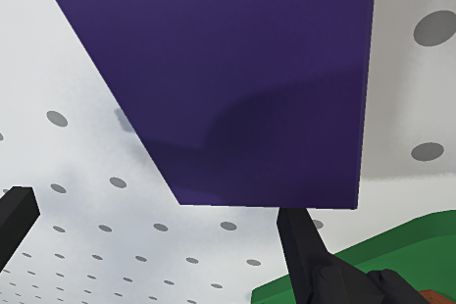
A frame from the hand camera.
Please estimate how far the tray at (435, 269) lies ahead of the gripper tips along its pointing axis. Give it in cm. No need to be exact.
Answer: approx. 3 cm
I'm aiming for the tray: left or right from here?
Answer: right
